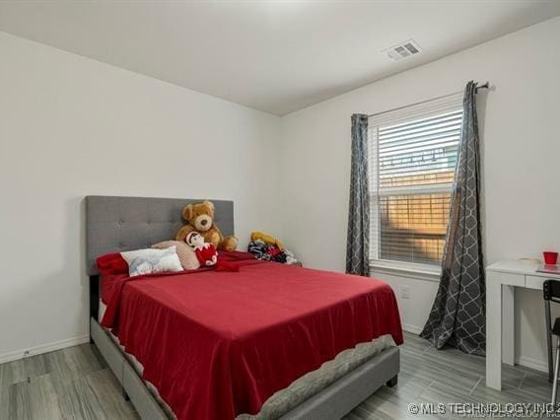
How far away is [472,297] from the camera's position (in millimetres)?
2415

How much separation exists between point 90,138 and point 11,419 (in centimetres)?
204

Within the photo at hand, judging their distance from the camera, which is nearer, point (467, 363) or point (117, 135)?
point (467, 363)

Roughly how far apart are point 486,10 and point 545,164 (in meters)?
1.14

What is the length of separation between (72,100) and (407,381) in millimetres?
3369

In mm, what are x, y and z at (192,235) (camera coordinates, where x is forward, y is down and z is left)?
(2935, 245, 854)

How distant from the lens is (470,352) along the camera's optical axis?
242 centimetres

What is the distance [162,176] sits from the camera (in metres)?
3.04

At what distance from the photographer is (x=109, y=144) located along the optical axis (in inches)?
107

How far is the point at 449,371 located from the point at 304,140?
281 cm

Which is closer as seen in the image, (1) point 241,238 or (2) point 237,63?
(2) point 237,63

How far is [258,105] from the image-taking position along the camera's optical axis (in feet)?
12.5

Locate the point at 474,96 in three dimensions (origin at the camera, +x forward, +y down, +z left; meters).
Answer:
(2.44, -0.90, -1.54)

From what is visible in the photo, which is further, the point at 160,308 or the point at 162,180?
the point at 162,180

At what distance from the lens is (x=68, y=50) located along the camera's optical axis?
2.48 m

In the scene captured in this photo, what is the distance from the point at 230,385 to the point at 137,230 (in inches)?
80.9

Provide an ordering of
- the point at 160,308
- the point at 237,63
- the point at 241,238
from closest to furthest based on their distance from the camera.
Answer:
the point at 160,308
the point at 237,63
the point at 241,238

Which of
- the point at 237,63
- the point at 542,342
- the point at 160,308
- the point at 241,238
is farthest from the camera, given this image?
the point at 241,238

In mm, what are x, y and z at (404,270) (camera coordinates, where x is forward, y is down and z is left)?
(2956, 584, -1197)

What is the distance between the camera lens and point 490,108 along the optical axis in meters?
2.44

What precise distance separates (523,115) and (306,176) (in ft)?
7.09

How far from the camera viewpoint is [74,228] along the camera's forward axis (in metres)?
2.53

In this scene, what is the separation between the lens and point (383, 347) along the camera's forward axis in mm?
1998
